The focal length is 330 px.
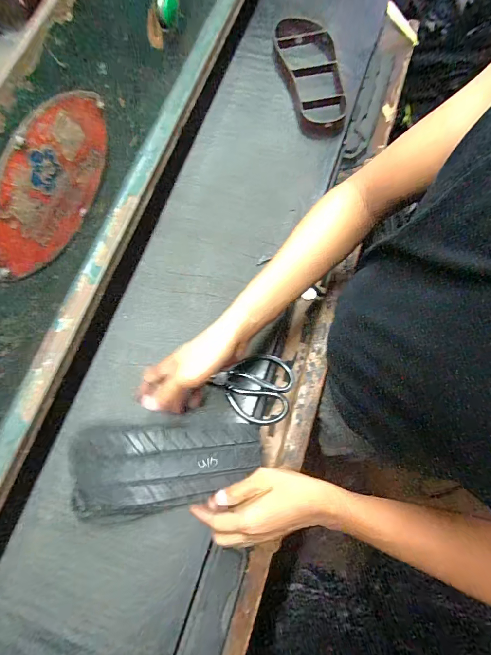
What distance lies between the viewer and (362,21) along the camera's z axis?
0.692 metres

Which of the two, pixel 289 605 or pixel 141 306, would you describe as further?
pixel 289 605

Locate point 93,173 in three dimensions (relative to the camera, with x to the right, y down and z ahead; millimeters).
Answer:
(-196, -199, 430)

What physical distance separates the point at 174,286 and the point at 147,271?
2.17 inches

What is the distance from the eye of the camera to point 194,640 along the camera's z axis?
453 mm

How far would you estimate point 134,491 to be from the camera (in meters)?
0.429

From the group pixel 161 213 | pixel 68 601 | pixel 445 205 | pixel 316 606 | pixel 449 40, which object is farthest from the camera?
pixel 449 40

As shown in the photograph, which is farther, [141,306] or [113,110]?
[141,306]

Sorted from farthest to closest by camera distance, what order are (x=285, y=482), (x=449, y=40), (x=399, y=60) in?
(x=449, y=40) → (x=399, y=60) → (x=285, y=482)

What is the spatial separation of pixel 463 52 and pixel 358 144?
1.164m

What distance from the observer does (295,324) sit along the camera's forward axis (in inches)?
24.07

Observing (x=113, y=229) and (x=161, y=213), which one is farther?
(x=161, y=213)

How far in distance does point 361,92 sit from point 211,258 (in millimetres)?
453

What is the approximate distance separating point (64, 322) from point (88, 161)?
0.208 meters

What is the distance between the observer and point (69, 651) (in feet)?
1.406

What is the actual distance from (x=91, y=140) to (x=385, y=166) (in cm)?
35.5

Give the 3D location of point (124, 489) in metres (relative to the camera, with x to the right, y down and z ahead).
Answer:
(-0.154, 0.206, 0.428)

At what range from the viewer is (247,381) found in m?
0.515

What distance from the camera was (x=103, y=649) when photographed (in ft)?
1.409

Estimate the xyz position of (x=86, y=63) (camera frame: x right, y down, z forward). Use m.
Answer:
(-0.173, -0.288, 0.363)

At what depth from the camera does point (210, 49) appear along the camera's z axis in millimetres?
570

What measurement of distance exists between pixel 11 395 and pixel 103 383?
13.0 centimetres

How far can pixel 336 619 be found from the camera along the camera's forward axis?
1115 millimetres
